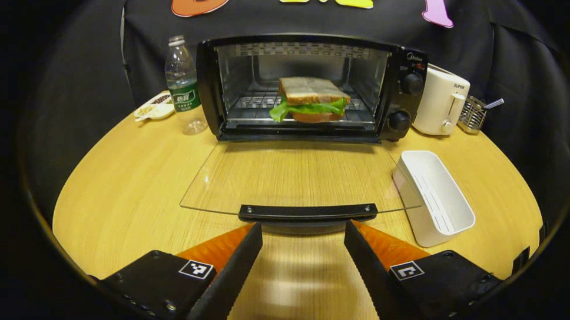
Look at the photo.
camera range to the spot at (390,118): 249 millimeters.
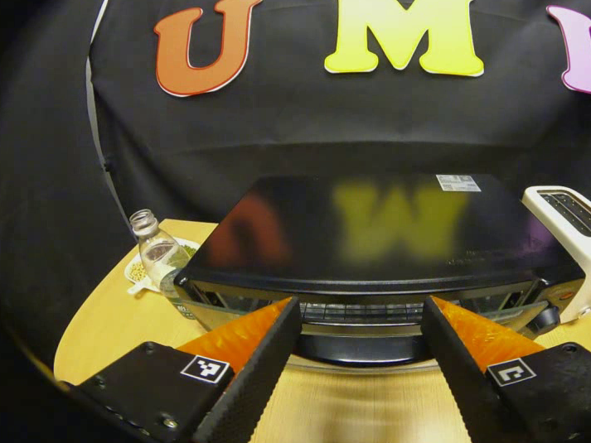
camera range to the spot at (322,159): 523 millimeters.
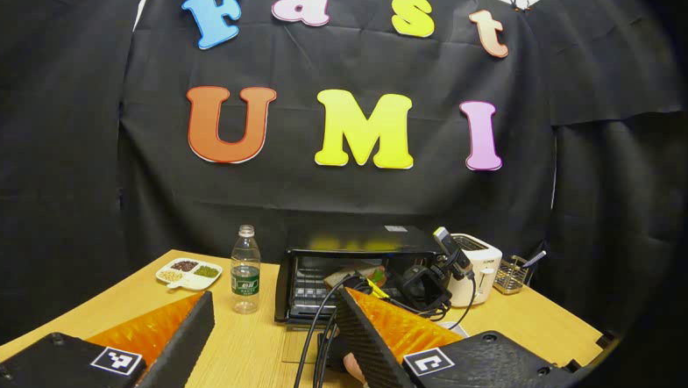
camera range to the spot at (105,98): 581 millimeters.
